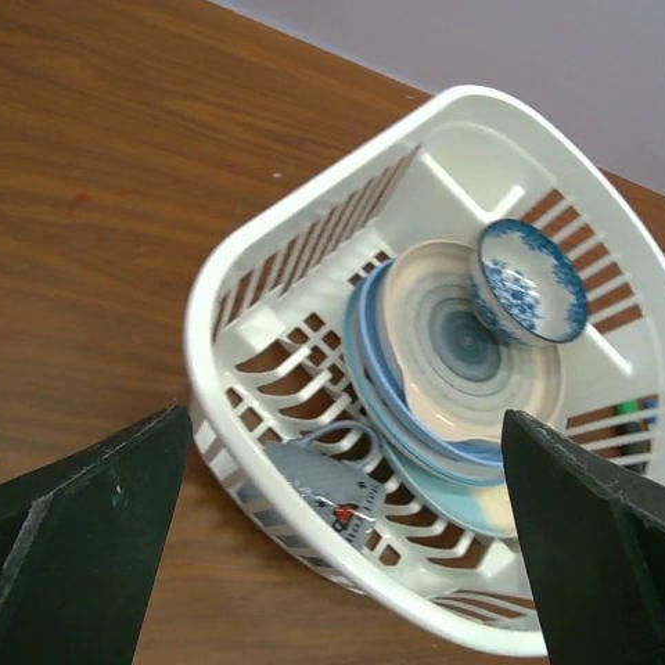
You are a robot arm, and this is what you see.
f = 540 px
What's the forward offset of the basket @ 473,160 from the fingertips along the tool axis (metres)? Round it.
Roughly 0.37 metres ahead of the tips.

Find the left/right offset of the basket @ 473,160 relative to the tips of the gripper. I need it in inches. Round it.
Probably 4 inches to the right.

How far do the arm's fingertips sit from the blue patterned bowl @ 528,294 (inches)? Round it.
Distance is 15 inches.

